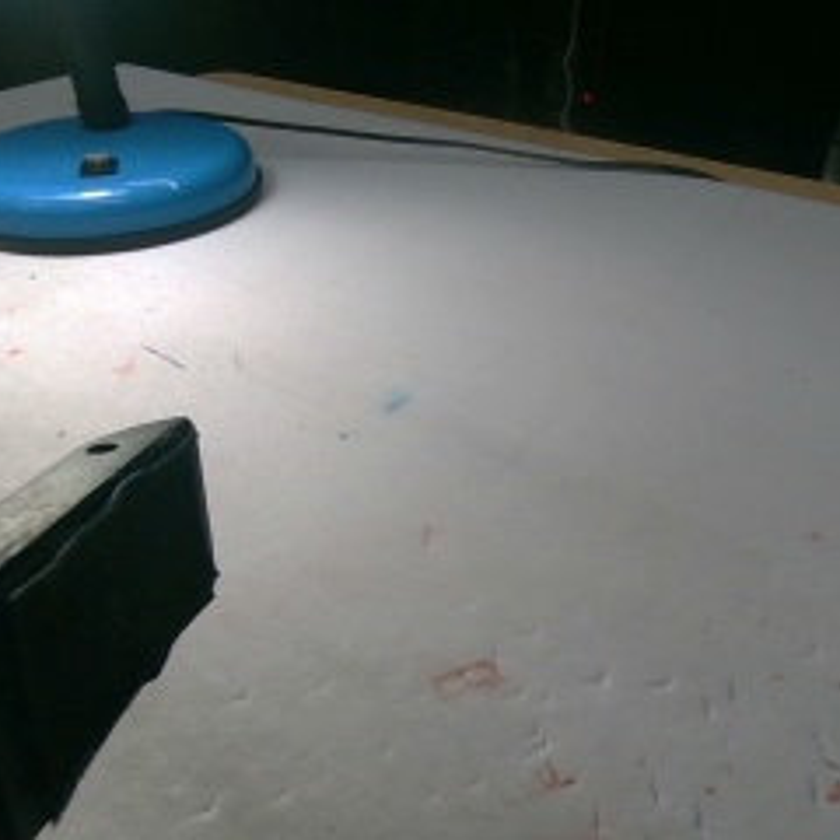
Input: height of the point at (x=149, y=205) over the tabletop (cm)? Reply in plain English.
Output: It's 1.5 centimetres up.
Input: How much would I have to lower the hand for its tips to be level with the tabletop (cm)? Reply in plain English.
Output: The tips are 6.8 centimetres up.
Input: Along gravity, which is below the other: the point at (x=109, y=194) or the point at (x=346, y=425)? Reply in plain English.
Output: The point at (x=346, y=425) is lower.
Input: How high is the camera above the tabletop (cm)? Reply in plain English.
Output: It's 14.0 centimetres up.
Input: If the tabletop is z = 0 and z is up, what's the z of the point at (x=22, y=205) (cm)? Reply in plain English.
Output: Its height is 1.8 centimetres.
